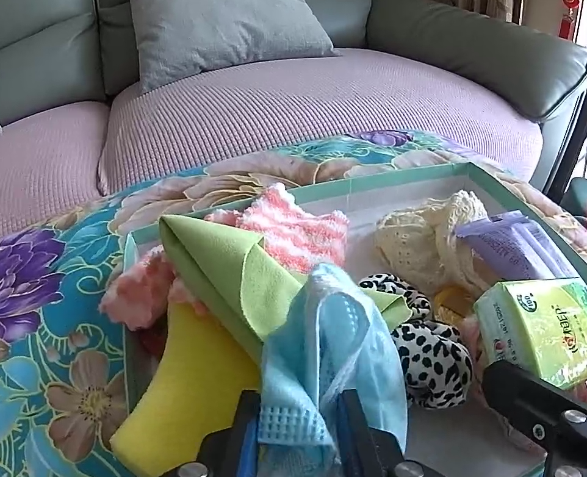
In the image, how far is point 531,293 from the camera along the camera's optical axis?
123mm

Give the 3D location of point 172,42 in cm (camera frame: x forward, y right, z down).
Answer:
(63.0, -22.7, -38.9)

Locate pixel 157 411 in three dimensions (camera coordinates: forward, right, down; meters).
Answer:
(0.121, -0.051, 0.062)

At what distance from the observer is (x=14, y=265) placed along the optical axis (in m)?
0.267

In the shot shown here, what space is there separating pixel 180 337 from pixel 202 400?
3.0 cm

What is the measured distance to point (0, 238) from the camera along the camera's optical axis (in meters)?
0.314

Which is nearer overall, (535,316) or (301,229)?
(535,316)

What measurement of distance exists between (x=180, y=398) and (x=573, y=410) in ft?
0.447

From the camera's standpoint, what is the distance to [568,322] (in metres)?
0.118

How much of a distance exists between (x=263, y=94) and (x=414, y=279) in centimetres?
41.9

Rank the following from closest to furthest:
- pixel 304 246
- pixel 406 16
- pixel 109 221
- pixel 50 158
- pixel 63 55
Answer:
pixel 304 246, pixel 109 221, pixel 50 158, pixel 63 55, pixel 406 16

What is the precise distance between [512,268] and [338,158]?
0.236 metres

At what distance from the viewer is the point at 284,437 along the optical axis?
0.302ft

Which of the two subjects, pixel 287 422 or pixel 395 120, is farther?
pixel 395 120

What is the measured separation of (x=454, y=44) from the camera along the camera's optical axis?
0.765 m

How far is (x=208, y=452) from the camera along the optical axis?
80 millimetres

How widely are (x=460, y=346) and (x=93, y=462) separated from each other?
19.3 centimetres

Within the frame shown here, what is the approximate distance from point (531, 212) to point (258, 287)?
22.9 cm

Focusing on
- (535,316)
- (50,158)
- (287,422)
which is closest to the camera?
(287,422)

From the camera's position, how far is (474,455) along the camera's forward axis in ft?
0.472

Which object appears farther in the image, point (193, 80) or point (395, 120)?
point (193, 80)

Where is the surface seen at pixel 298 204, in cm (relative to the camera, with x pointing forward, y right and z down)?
(27.8, 0.4, -2.5)

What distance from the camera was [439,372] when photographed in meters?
0.138
